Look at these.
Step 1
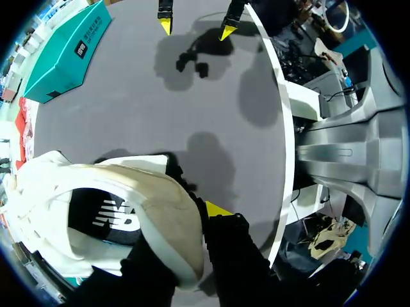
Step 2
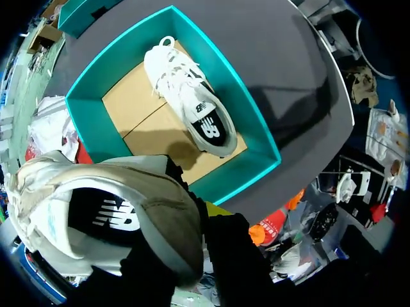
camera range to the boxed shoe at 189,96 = 22.0cm
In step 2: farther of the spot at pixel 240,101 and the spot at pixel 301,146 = the spot at pixel 301,146
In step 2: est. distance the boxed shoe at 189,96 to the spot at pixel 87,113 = 24.5cm
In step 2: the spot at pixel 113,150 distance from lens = 27.1cm
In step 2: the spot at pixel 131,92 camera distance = 29.9cm
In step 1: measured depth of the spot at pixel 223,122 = 31.2cm
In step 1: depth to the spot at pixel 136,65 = 28.9cm
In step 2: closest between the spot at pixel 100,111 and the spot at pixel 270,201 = the spot at pixel 100,111
